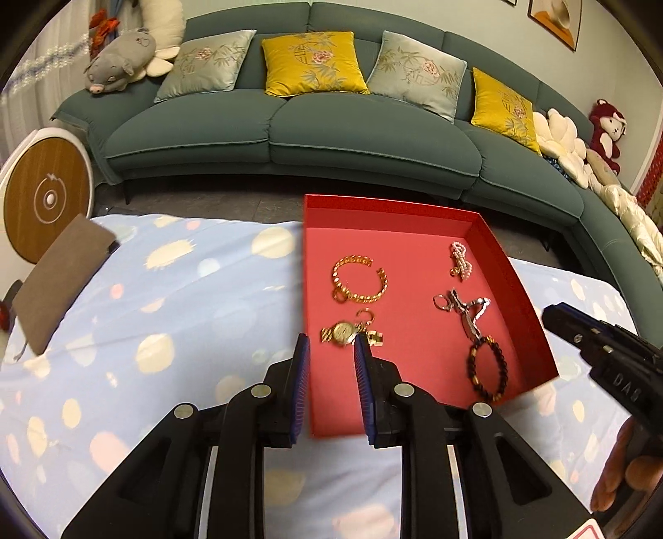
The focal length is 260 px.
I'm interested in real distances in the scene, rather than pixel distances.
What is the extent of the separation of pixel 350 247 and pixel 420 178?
23.72 inches

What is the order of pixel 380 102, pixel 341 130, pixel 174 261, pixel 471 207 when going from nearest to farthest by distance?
1. pixel 174 261
2. pixel 341 130
3. pixel 380 102
4. pixel 471 207

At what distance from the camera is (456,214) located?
309 millimetres

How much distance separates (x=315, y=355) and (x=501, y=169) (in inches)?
35.52

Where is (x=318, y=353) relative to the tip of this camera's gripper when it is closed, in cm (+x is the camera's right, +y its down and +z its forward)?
(-1.3, 3.0, 8.4)

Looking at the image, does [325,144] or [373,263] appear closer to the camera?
[373,263]

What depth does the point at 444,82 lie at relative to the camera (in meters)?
0.793

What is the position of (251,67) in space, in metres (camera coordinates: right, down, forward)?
(-0.365, -0.948, 0.822)

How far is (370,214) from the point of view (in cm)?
30.1

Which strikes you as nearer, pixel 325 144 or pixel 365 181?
pixel 325 144

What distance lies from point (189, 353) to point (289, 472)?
0.132 m

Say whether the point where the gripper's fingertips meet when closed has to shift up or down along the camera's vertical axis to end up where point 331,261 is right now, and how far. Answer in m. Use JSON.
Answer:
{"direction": "up", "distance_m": 0.053}

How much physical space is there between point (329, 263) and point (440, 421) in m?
0.227

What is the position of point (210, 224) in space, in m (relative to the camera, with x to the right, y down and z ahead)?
(-0.157, -0.070, 0.300)

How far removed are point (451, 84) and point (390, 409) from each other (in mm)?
1260

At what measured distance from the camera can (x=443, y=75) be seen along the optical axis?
77.9cm

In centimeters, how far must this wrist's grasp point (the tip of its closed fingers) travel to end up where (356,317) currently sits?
11.5

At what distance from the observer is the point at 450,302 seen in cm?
26.6

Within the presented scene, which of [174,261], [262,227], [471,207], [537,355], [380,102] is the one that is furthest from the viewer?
[471,207]

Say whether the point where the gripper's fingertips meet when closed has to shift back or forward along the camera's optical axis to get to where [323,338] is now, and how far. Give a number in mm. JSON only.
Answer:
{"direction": "forward", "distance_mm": 90}

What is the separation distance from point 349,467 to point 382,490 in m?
0.034

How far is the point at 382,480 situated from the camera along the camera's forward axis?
0.499 ft

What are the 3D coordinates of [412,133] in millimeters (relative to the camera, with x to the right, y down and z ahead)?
(251, -456, 686)

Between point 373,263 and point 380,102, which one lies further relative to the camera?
point 380,102

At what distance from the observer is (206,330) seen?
0.213 m

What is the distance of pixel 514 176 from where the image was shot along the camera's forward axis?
705 mm

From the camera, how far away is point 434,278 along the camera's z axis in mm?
287
